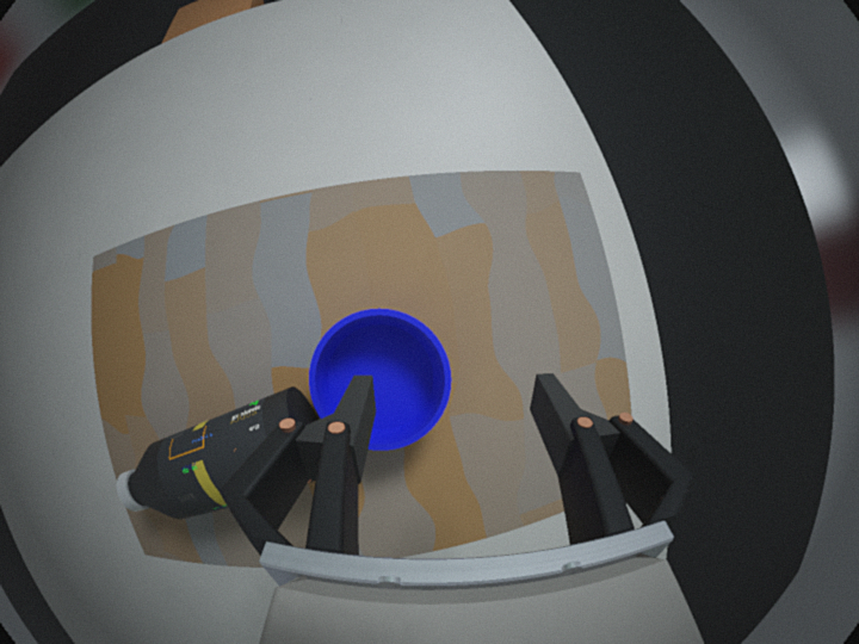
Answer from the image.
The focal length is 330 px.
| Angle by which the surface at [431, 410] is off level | 81° |
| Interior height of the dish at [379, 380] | 2.3 cm |
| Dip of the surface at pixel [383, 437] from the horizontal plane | 83° |
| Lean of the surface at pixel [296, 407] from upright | 0° |
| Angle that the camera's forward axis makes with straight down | 10° |
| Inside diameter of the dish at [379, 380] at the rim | 7.2 cm |
